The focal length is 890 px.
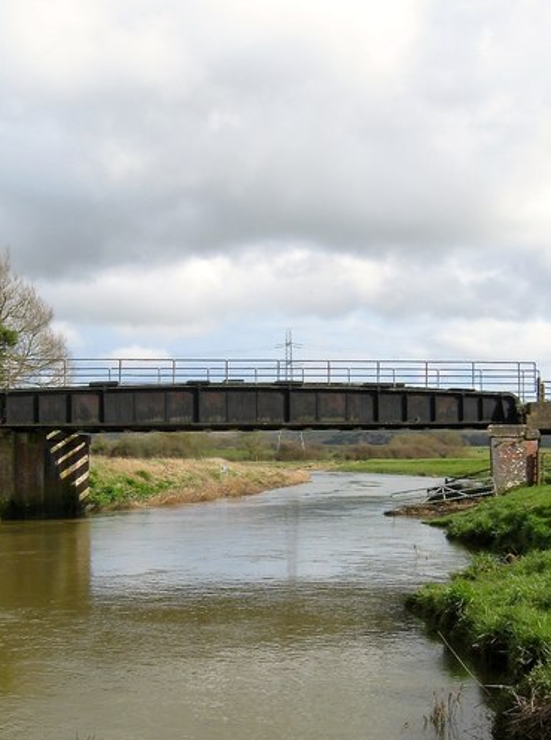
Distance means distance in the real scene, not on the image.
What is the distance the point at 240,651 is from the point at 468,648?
3812 millimetres

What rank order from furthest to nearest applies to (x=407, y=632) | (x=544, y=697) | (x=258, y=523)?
(x=258, y=523)
(x=407, y=632)
(x=544, y=697)

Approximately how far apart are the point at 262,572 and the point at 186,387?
2032 centimetres

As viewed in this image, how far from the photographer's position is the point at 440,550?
1133 inches

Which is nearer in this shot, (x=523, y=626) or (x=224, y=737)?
(x=224, y=737)

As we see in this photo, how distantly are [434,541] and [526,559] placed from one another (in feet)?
42.4

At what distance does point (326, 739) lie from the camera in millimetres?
10386

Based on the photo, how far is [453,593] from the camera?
17.0 metres

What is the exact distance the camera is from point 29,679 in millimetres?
13202

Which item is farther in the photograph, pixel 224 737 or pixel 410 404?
pixel 410 404

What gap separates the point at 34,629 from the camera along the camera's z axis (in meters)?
17.1

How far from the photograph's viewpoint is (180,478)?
6068 centimetres

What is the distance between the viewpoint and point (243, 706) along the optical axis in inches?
460

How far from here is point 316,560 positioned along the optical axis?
27365 millimetres

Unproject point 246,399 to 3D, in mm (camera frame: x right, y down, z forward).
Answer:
(-1455, 1503, 44278)

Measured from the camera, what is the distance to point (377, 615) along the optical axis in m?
17.9

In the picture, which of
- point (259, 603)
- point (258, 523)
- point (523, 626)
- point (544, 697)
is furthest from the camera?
point (258, 523)

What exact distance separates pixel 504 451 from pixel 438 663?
99.9 ft

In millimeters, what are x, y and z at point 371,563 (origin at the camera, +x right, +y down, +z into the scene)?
(2843, 5736, 26086)

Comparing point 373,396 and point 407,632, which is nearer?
point 407,632

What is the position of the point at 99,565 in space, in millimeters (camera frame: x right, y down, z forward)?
(-5385, 5959, 26823)

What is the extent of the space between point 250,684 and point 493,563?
9.56 meters

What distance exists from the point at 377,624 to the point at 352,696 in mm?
4999
